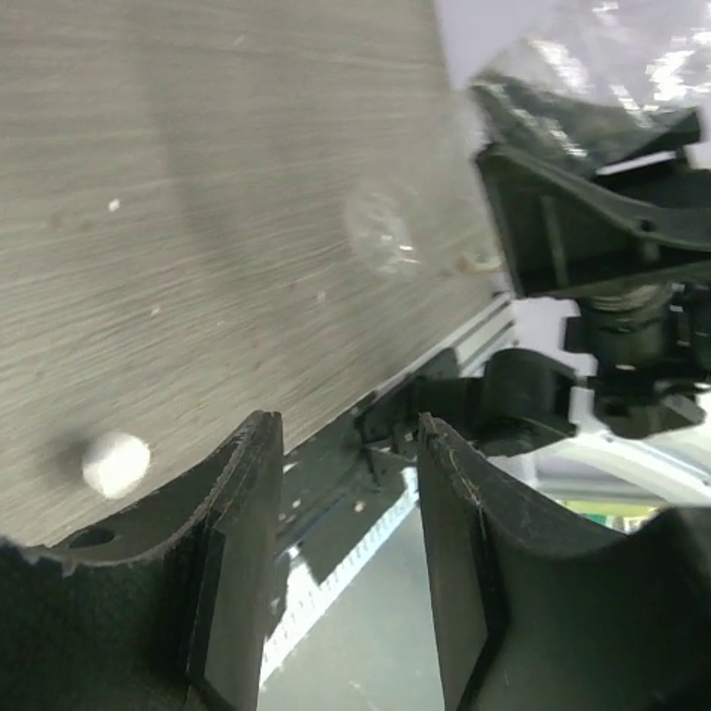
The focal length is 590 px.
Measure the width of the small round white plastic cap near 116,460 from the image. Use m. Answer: around 0.032 m
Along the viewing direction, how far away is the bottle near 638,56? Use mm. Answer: around 217 mm
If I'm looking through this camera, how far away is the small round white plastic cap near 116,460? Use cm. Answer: around 28.8 cm
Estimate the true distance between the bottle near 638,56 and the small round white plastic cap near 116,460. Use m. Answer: around 0.287 m
